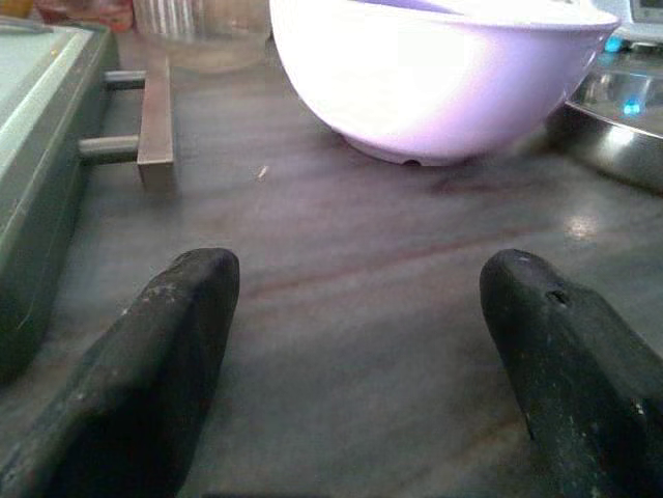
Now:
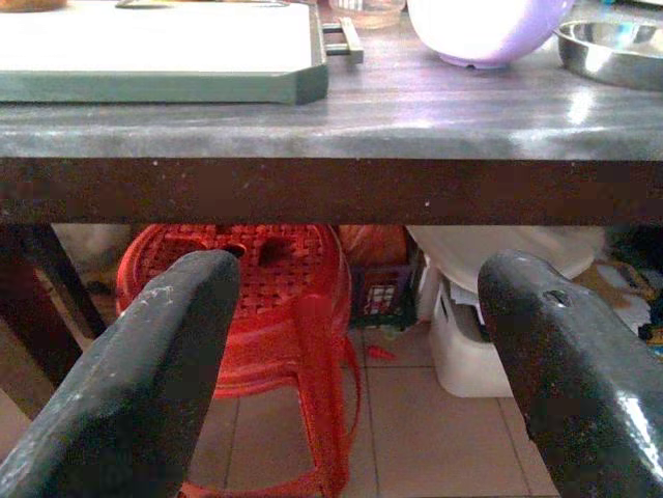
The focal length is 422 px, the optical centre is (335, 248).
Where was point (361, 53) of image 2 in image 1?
[171, 166]
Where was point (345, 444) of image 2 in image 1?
out of view
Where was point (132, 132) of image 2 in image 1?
out of view
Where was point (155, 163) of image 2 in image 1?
out of view
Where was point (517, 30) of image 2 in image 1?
[515, 104]
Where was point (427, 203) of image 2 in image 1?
out of view
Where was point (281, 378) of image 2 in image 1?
out of view
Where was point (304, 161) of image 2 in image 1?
out of view
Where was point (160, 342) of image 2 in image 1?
on the gripper
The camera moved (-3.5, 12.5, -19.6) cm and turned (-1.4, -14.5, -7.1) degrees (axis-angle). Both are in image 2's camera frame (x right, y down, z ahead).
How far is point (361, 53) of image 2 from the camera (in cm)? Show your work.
Match in image 1: (171, 166)
Lens distortion: small
Corrected for the turn = (171, 166) rotated by (1.4, 14.5, 7.1) degrees = (295, 148)
Parallax in y = 148 - 53 = 95 px
Pixels from centre = 148 - 248 = -100 px
Depth = (focal length · move down - pixels from centre · move ahead) / parallax = (422 · 12.5 - (-100) · (-19.6)) / 95 = (5275 - 1960) / 95 = 3315 / 95 = 34.9 cm
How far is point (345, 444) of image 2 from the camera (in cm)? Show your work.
Match in image 1: out of view, so can't triangulate
Depth ≈ 69.6 cm
